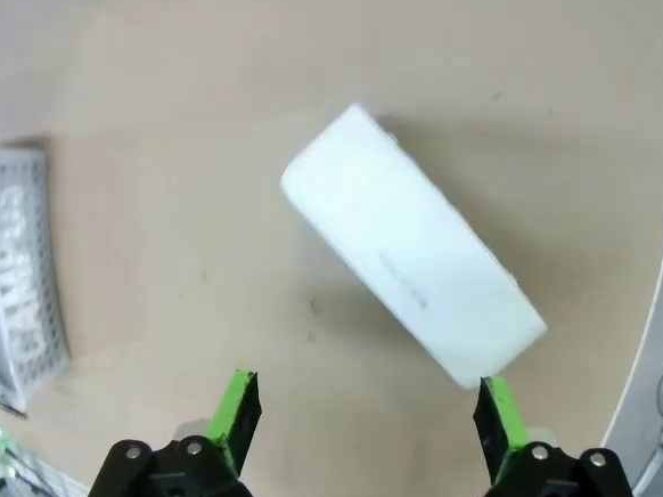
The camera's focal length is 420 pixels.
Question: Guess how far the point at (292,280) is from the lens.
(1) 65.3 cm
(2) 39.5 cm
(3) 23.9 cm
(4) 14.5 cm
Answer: 3

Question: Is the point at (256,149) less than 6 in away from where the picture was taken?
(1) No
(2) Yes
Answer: 1

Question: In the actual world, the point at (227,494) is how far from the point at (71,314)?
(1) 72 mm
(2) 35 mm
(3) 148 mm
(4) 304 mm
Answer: 4

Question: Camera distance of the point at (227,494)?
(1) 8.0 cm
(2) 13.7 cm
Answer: 1

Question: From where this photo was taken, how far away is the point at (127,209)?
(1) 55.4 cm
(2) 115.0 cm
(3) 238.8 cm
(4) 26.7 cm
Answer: 4

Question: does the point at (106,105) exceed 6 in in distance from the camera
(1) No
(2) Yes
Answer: 2

